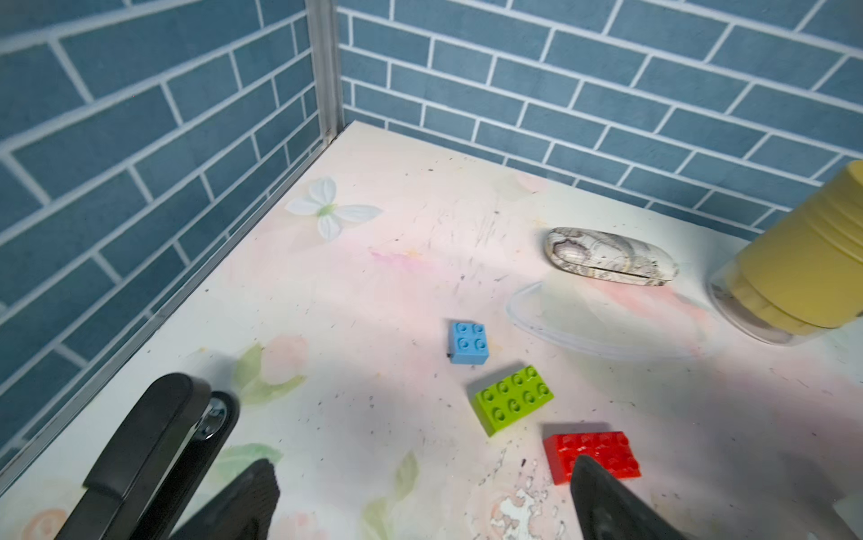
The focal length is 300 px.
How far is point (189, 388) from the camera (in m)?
0.19
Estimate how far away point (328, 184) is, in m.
0.43
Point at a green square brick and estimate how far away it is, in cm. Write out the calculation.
Pixel: (519, 394)
Endpoints: (479, 417), (543, 381)
Apparent span = sqrt((543 - 479)^2 + (417 - 381)^2) = 73 px
True span ≈ 6.6 cm
Distance from the camera = focal length * true span / apparent span = 300 * 6.6 / 73 = 27.1 cm
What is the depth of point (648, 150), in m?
0.46
